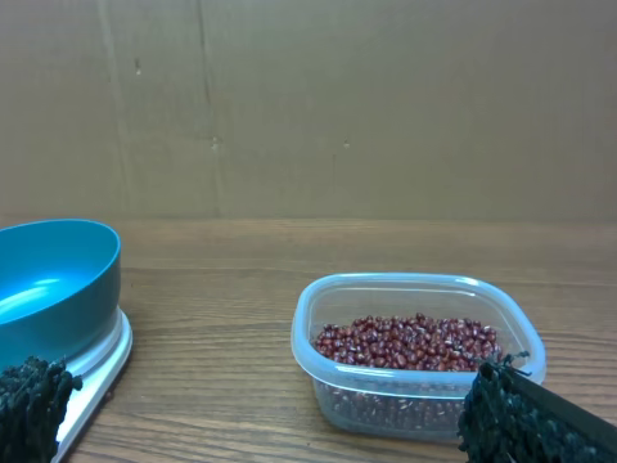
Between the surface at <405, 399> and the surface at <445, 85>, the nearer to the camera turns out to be the surface at <405, 399>.
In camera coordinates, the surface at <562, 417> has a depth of 0.072 meters.
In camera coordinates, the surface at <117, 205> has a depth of 0.648 meters.
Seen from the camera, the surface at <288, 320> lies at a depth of 0.413 meters.
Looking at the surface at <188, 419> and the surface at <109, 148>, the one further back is the surface at <109, 148>.
